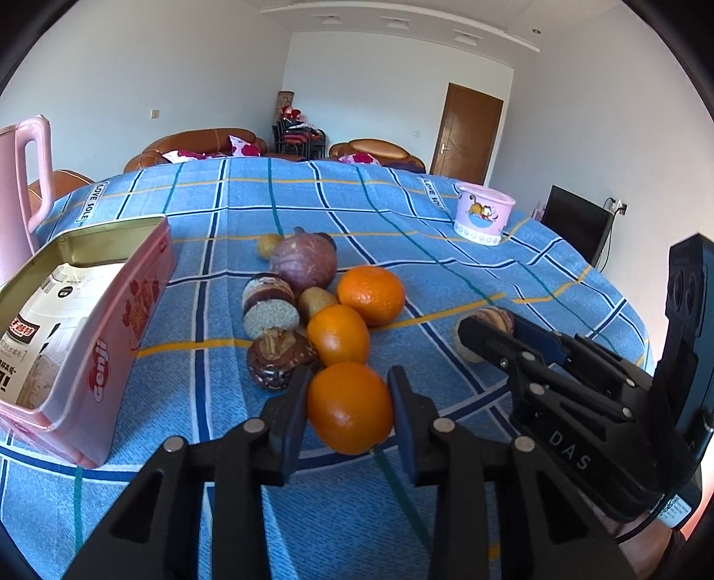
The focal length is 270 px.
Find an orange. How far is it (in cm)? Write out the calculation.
Position in the image: (348, 397)
Edge pixels: (312, 427), (387, 387)
Apparent size = sqrt((387 - 312)^2 + (427 - 387)^2) = 85 px
True size ≈ 3.3 cm
Distance = focal length * true size / apparent size = 270 * 3.3 / 85 = 10.5 cm
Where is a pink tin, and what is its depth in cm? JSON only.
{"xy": [482, 210], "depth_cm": 36.3}
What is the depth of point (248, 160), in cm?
39.1
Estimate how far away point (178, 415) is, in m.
0.11
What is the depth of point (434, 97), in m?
3.04
